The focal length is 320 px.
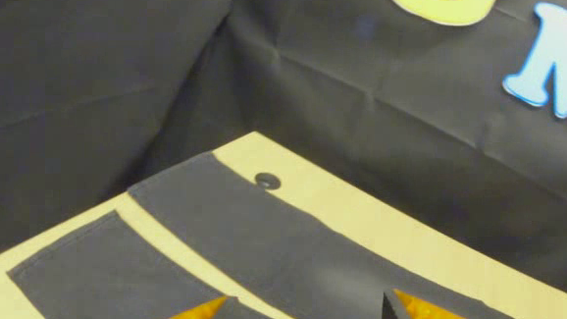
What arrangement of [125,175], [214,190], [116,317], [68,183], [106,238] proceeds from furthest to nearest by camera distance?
[125,175], [68,183], [214,190], [106,238], [116,317]

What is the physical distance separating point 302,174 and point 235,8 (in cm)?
81.8

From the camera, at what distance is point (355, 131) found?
864 mm

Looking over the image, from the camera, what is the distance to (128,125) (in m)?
1.132

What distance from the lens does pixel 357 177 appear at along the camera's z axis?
2.881 feet

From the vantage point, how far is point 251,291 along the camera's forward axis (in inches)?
17.77

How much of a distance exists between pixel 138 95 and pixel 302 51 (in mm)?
650

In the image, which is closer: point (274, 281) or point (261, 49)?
point (274, 281)

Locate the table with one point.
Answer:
(410, 243)

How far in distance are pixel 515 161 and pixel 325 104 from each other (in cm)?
56.5

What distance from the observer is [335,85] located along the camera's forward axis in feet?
2.898

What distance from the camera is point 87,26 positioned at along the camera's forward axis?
751 millimetres

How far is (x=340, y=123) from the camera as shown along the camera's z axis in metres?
0.890

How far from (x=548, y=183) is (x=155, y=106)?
4.503 feet

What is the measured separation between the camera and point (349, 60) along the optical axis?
0.843 m

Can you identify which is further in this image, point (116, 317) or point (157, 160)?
point (157, 160)

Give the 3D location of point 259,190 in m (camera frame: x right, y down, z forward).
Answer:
(-0.052, 0.076, 0.660)

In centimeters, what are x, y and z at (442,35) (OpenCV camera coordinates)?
(40.6, -36.6, 67.8)
